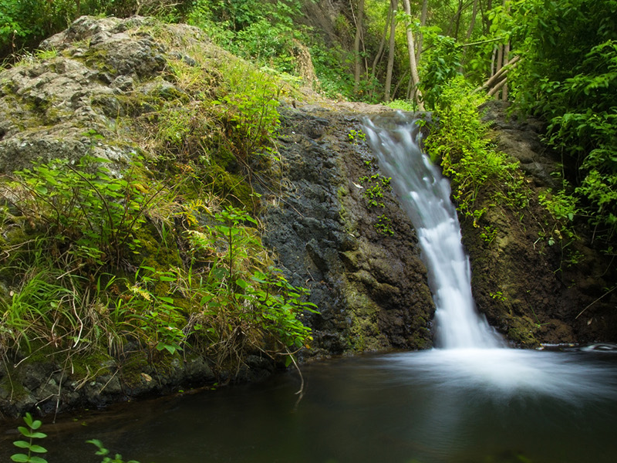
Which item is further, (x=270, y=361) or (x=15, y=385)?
(x=270, y=361)

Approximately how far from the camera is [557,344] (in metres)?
5.70

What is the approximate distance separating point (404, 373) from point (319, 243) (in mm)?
1402

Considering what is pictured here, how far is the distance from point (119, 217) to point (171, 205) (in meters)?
0.59

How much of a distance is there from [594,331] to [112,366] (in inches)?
191

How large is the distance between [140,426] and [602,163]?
5.25 metres

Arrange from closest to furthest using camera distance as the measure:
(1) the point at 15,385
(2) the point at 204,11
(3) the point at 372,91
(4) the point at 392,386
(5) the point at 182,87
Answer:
(1) the point at 15,385 < (4) the point at 392,386 < (5) the point at 182,87 < (2) the point at 204,11 < (3) the point at 372,91

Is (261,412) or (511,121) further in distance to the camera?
(511,121)

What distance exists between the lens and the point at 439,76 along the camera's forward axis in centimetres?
693

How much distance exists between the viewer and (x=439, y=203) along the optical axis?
639cm

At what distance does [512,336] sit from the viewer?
5.61 metres

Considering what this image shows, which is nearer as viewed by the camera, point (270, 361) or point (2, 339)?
point (2, 339)

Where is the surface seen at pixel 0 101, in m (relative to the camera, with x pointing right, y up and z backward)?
(-2.67, 1.13, -4.87)

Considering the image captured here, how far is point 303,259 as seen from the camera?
4918 mm

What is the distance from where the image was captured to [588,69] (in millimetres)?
6410

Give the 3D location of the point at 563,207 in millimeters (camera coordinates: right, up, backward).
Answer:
(2738, 254, -6098)

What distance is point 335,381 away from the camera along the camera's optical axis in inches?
157

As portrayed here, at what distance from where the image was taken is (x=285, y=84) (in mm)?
6919

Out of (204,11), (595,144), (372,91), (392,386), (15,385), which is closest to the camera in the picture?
(15,385)

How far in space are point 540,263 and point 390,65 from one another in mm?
9469

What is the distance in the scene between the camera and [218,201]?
4.70 m

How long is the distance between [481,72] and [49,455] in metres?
9.84

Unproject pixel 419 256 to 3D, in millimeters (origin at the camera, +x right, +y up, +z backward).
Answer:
(1122, -254, -5750)
